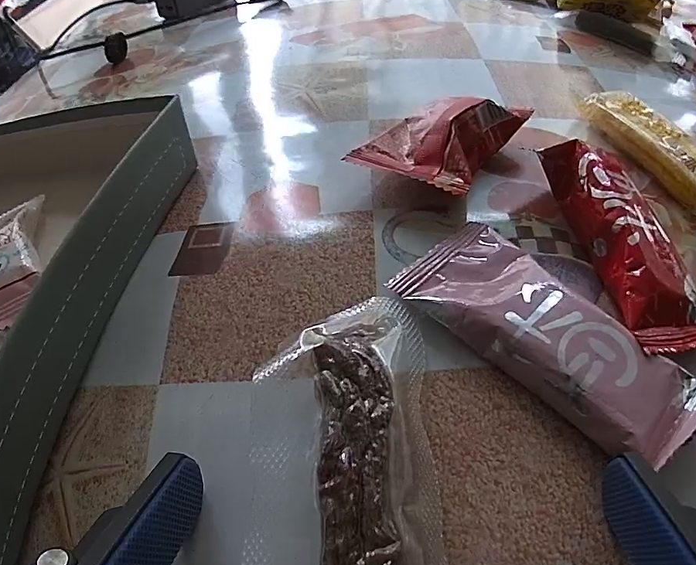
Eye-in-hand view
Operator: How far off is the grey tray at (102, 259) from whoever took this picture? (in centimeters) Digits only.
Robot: 13.7
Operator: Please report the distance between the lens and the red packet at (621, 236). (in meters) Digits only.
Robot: 0.125
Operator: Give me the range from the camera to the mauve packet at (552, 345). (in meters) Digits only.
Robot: 0.111
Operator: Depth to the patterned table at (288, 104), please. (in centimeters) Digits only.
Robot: 21.9
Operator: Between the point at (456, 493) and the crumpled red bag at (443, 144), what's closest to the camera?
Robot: point at (456, 493)
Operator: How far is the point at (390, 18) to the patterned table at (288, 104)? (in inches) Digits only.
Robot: 5.0
